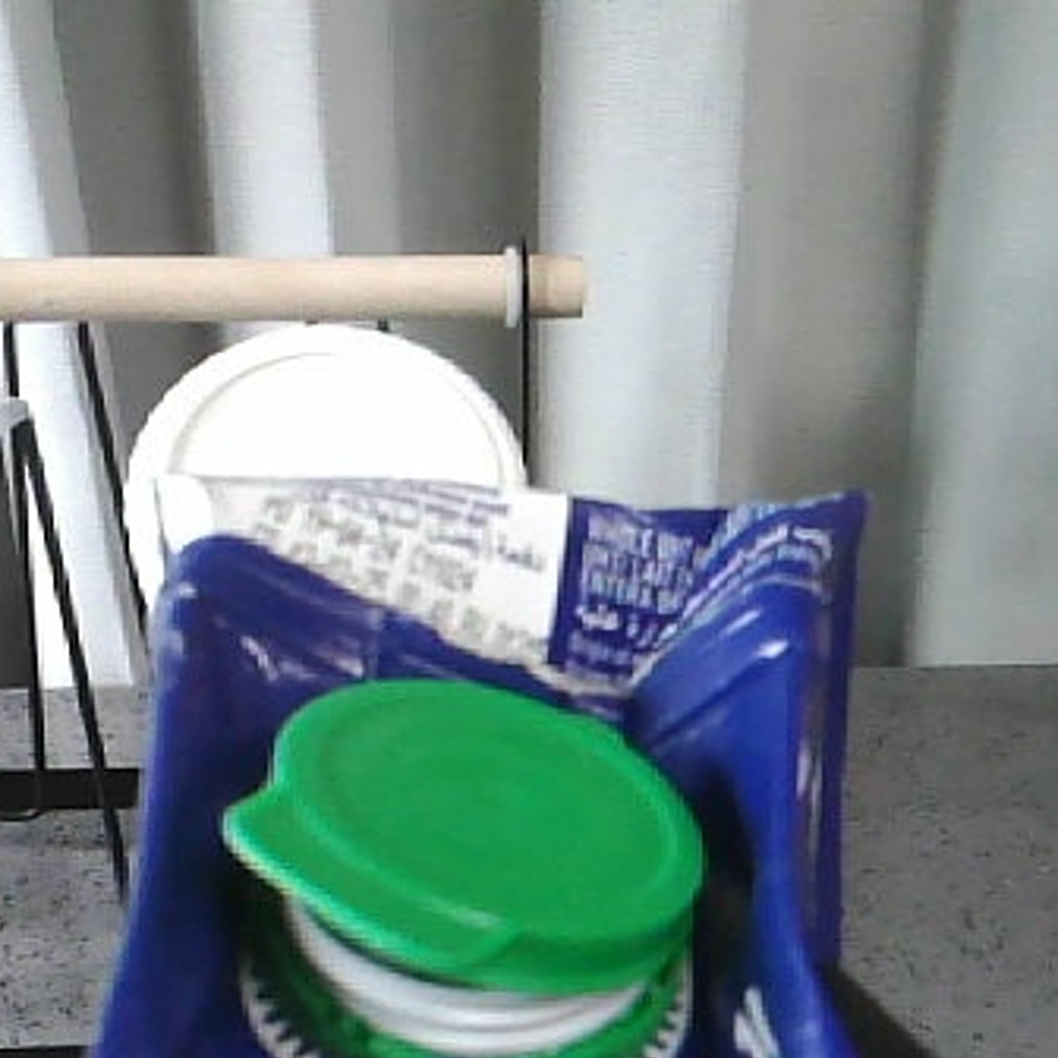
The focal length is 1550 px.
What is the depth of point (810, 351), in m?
0.51
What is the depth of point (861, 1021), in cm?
9.7
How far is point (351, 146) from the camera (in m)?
0.46
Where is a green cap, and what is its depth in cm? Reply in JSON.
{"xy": [473, 832], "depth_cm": 10.1}
